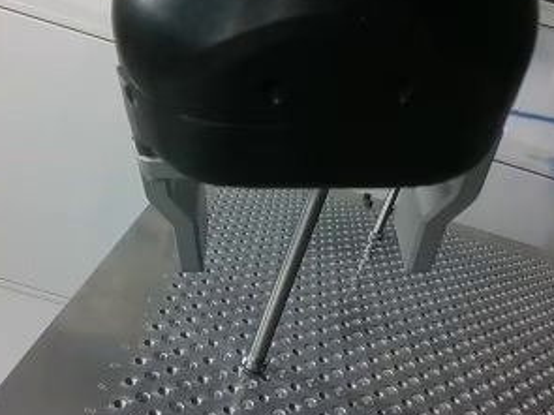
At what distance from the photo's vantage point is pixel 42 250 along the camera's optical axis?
1.416 m

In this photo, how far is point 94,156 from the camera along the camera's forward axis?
1.316 meters

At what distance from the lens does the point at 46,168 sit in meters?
1.332

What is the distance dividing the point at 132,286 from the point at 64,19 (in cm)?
99.4

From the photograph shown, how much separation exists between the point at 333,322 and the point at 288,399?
0.118m

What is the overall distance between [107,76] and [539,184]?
0.969 meters

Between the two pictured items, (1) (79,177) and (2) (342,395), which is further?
(1) (79,177)

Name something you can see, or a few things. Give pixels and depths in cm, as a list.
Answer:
- thin upright steel post [271, 316]: 36.0 cm

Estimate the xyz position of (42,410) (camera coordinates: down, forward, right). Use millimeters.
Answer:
(105, 290, -122)

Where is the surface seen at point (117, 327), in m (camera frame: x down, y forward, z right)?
(0.079, 0.372, -0.105)

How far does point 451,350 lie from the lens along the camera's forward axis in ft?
1.582

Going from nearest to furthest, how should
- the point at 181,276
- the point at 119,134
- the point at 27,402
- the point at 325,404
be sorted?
1. the point at 27,402
2. the point at 325,404
3. the point at 181,276
4. the point at 119,134

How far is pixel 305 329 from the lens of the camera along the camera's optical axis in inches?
17.35

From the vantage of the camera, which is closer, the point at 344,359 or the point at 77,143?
the point at 344,359

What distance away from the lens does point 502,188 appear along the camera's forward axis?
50.11 inches

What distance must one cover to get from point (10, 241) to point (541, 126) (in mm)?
1360

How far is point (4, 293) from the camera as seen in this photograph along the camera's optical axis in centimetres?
143.8

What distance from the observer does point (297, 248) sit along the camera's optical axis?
342 millimetres
